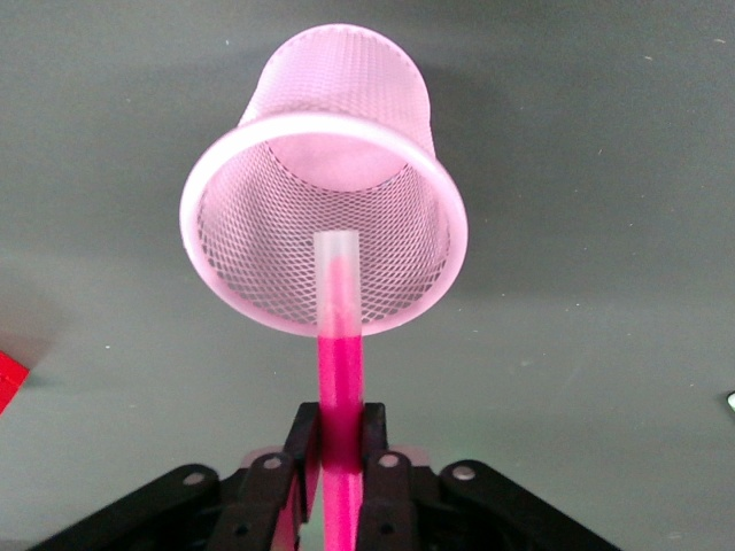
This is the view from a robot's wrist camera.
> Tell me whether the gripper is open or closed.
The gripper is closed around the object it is holding.
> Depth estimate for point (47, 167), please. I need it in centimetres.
23.2 cm, roughly.
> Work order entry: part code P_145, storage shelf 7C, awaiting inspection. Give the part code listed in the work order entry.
The part code listed is P_145.
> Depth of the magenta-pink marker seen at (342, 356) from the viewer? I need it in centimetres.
Estimated at 14.4 cm.
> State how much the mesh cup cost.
Can't tell from the photo
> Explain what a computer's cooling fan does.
It moves air through the computer to carry heat away from its components.
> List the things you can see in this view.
Mesh cup, marker, gripper, red object, grey surface
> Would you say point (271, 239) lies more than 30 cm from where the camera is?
no
